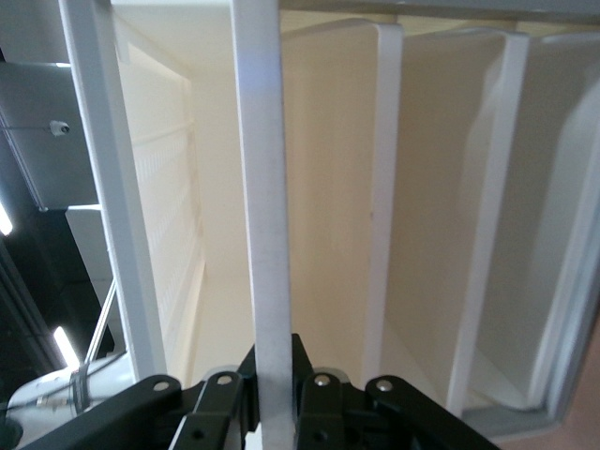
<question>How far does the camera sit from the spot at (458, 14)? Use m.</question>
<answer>0.171 m.</answer>
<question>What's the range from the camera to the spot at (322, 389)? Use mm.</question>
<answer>114 mm.</answer>
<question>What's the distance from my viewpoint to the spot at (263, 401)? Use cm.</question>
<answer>12.6 cm.</answer>
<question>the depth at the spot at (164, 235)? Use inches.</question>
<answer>10.0 in.</answer>
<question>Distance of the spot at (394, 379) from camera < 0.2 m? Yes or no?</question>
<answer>Yes.</answer>
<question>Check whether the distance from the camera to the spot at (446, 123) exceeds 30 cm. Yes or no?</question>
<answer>No.</answer>
